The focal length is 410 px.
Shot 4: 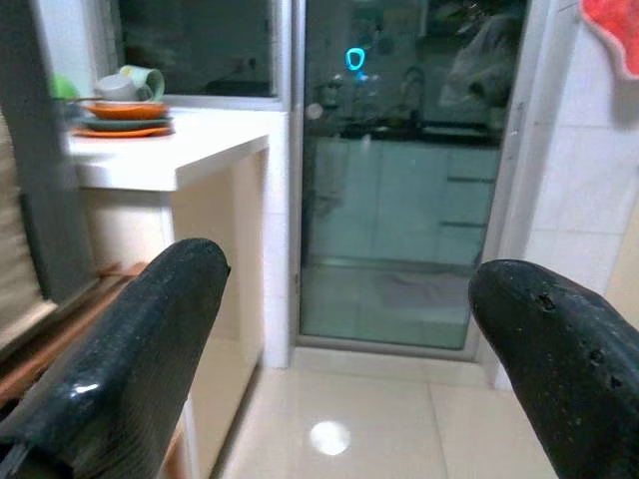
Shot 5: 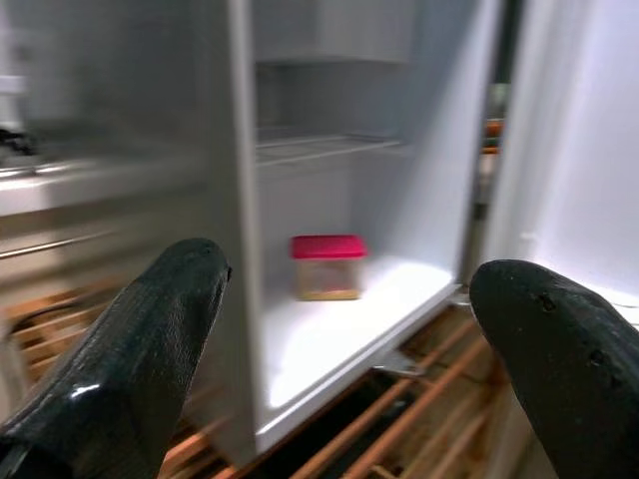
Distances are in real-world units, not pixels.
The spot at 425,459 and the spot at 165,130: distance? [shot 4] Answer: about 1.034 metres
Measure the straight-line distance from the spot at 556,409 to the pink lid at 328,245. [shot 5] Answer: about 0.405 metres
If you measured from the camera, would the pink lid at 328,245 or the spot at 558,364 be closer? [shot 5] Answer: the spot at 558,364
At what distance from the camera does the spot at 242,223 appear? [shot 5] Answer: about 0.238 metres
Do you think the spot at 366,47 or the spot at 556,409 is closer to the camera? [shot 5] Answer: the spot at 556,409
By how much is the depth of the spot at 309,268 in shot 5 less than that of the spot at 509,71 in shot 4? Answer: 0.564 metres
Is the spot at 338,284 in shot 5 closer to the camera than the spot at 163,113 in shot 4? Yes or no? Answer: yes
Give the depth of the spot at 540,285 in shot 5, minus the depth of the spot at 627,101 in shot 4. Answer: -0.802 metres
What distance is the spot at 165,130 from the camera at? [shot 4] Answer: about 0.957 metres
